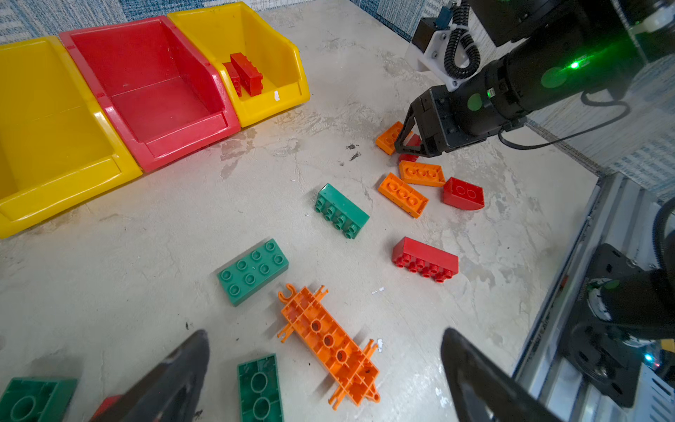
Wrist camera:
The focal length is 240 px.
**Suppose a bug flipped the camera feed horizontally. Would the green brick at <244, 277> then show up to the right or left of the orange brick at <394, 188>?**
right

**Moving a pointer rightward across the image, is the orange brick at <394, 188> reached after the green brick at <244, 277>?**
yes

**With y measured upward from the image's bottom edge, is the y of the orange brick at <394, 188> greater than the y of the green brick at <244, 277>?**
yes

